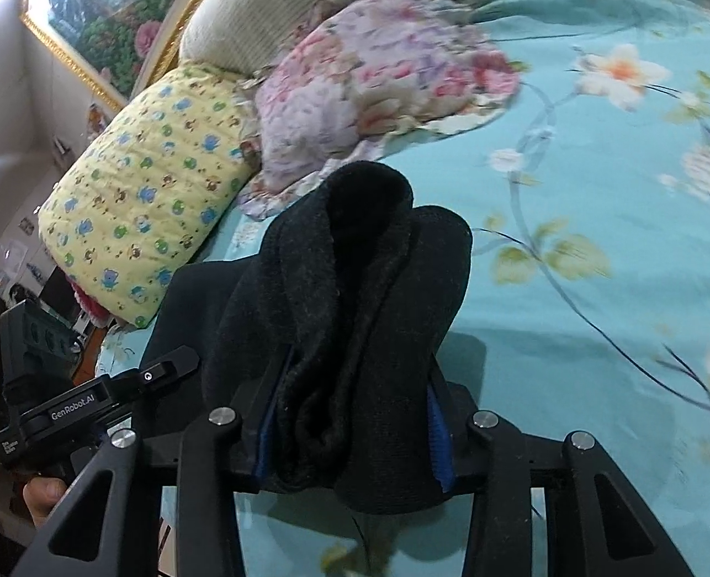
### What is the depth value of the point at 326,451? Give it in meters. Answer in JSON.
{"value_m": 0.092}

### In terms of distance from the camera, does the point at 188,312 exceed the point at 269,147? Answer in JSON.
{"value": false}

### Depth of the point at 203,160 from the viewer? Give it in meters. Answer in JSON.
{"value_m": 0.549}

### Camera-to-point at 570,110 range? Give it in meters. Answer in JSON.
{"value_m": 0.239}

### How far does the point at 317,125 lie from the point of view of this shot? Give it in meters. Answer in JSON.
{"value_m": 0.435}

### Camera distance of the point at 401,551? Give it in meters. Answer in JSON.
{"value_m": 0.149}

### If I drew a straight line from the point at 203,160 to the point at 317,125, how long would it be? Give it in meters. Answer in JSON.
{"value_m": 0.254}

